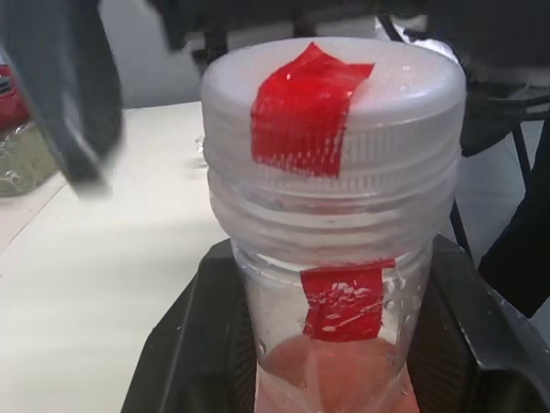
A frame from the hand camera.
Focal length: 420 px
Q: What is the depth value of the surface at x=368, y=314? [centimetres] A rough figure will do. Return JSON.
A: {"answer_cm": 6}
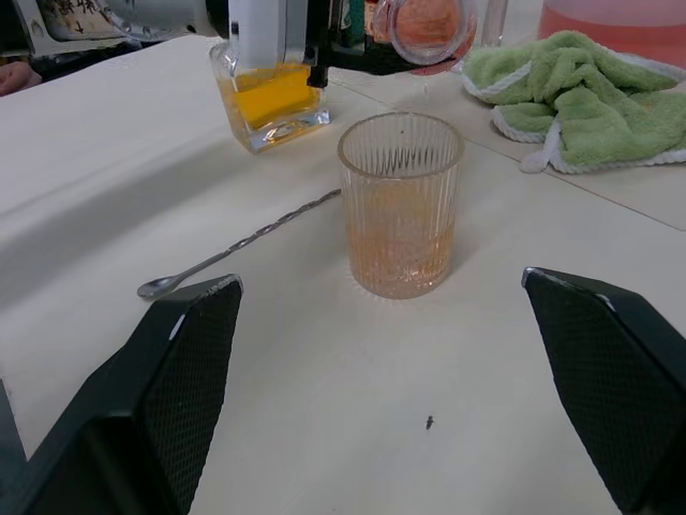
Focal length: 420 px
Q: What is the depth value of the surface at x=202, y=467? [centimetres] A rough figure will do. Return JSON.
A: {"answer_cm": 7}
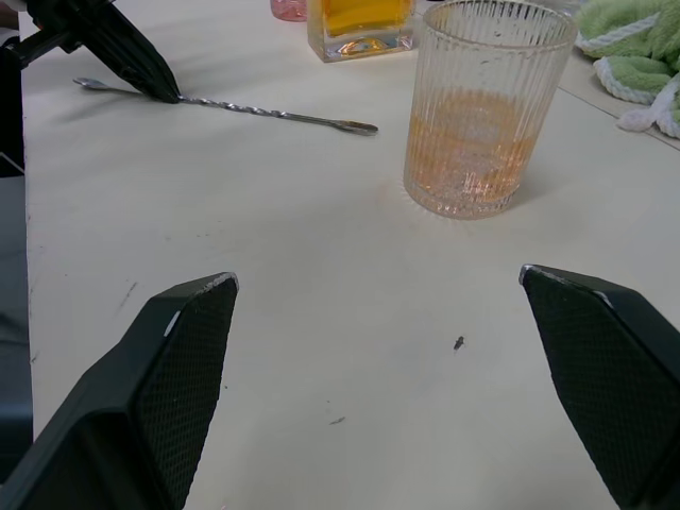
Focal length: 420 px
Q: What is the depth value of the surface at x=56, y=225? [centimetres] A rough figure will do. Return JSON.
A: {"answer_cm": 23}
